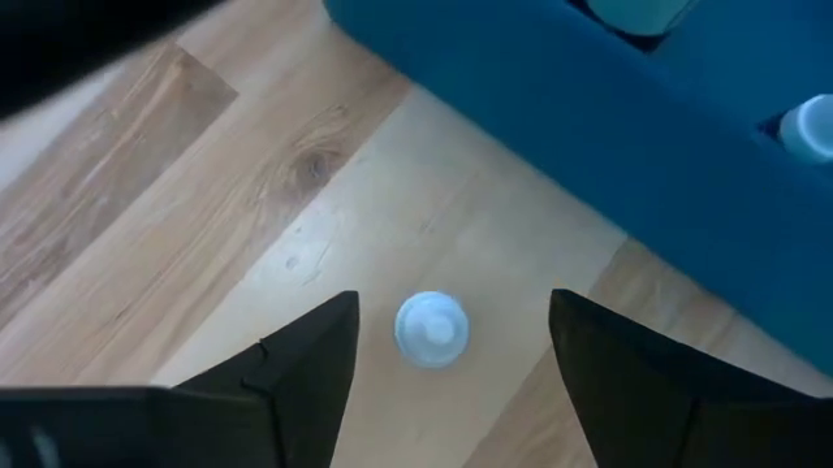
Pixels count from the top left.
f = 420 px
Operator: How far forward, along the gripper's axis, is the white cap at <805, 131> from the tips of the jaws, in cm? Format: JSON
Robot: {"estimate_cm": 1.9}
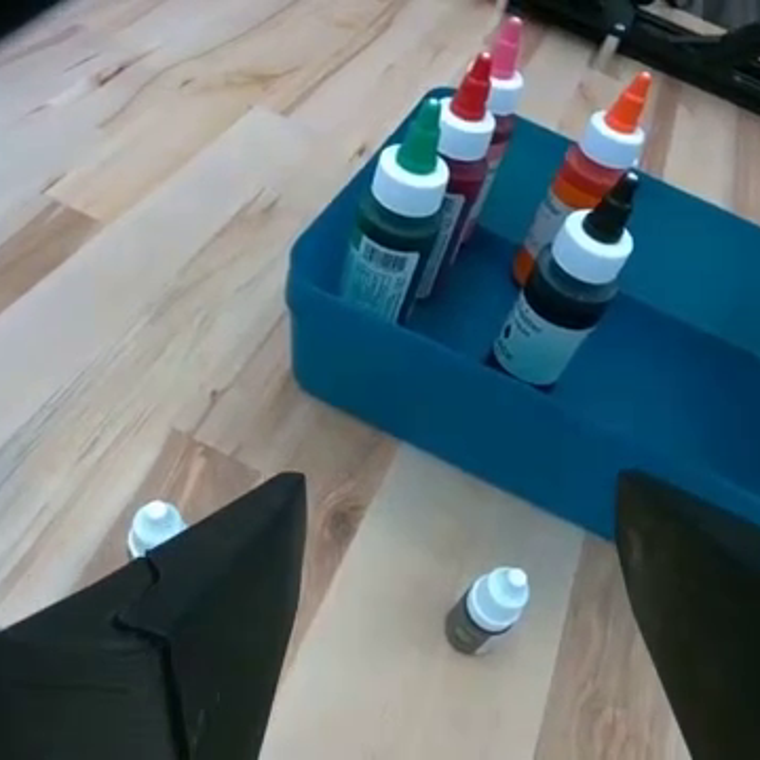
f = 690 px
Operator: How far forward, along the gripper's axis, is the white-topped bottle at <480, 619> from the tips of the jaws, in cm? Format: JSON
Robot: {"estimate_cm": 9.6}
